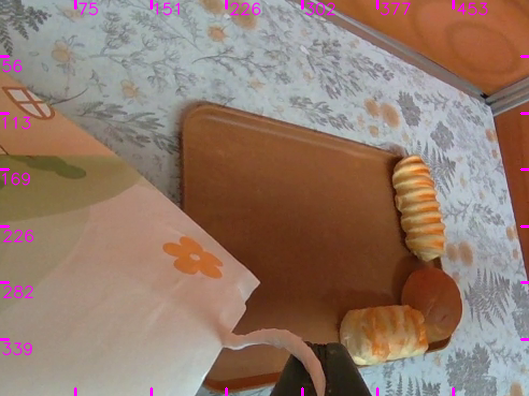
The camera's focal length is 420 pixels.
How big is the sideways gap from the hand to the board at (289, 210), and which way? The side offset from the fingertips to the board at (289, 210) works out to 0.029 meters left.
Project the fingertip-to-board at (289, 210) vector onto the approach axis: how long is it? Along where the gripper points, the separation between its tips and the board at (289, 210) is 0.341 meters.
